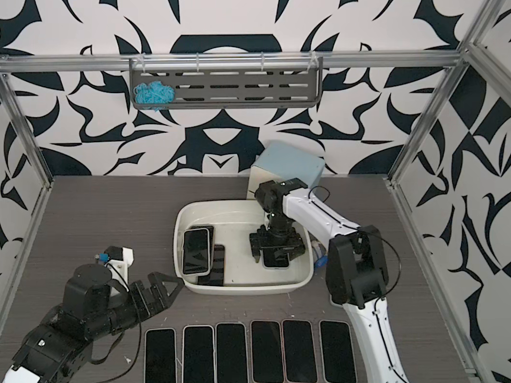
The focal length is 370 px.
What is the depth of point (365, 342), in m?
0.658
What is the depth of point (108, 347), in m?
0.605
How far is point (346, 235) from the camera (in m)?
0.657
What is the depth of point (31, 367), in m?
0.488
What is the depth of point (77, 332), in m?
0.540
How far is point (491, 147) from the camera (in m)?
0.858
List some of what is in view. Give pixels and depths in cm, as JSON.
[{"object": "phone white case", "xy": [198, 341], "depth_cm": 87.7}, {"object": "phone pale blue case", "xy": [160, 345], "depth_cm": 86.8}, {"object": "phone dark case", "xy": [268, 367], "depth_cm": 83.5}, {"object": "phone grey case", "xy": [231, 369], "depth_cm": 82.4}, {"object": "blue crumpled cloth", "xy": [155, 93], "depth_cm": 92.3}, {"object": "phone cream case in basin", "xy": [196, 242], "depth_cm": 106.1}]
